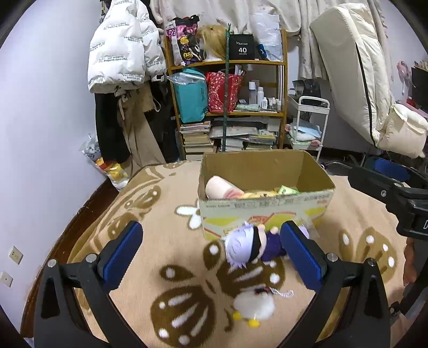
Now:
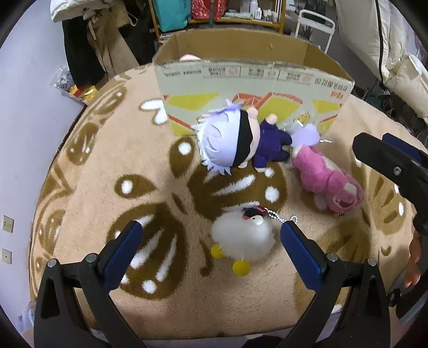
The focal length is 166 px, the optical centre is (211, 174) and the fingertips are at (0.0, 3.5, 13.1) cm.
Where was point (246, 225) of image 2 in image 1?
[257, 299]
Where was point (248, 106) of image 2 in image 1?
[258, 223]
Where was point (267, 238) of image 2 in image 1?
[271, 305]
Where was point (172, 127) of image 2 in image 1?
[205, 234]
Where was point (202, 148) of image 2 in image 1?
[227, 252]
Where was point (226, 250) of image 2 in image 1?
[243, 314]
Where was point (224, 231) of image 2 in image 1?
[242, 303]
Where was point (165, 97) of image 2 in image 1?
[204, 218]
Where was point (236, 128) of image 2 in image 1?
[250, 240]
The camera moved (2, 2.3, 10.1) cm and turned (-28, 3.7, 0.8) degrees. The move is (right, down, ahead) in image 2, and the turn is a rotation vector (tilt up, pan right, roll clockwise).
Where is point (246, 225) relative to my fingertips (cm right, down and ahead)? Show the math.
Same point in image 1: (257, 299)
Lens distortion: too large to triangulate
Estimated depth ≈ 13.7 cm
Right of the camera ≈ 3.0 cm
Down from the camera ≈ 4.5 cm
Offset = (right, down, depth) - fingertips = (3.0, 4.5, 13.7) - (0.0, 3.5, 13.1) = (3.0, 1.0, 0.6) cm
Between the fingers? maybe
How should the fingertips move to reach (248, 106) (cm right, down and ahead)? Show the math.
Same point in image 1: (258, 223)
Lens distortion: too large to triangulate
Estimated depth ≈ 17.4 cm
Right of the camera ≈ 4.2 cm
Down from the camera ≈ -7.7 cm
Offset = (right, down, depth) - fingertips = (4.2, -7.7, 17.4) - (0.0, 3.5, 13.1) = (4.2, -11.2, 4.3) cm
Between the fingers? no
